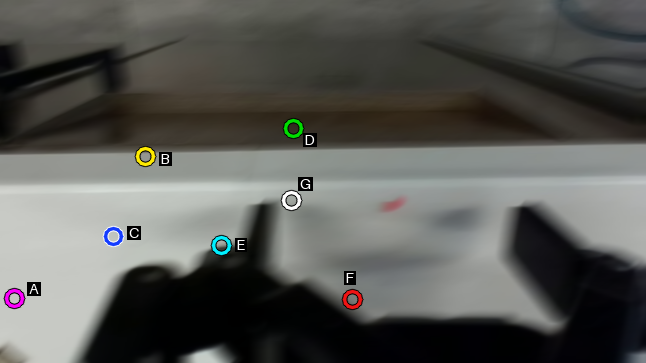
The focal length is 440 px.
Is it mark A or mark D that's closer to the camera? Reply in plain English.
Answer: Mark A is nearer.
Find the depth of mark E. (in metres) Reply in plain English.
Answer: Approximately 0.175 meters.
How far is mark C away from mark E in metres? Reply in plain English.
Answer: About 0.042 meters.
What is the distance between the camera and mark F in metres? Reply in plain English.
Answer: Maybe 0.188 meters.
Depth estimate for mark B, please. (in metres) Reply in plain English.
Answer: It's about 0.184 meters away.
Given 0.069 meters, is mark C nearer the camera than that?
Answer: no
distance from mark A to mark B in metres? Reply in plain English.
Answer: Approximately 0.080 meters.
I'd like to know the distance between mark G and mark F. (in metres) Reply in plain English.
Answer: It's about 0.053 meters.
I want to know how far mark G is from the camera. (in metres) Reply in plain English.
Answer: It's roughly 0.169 meters from the lens.
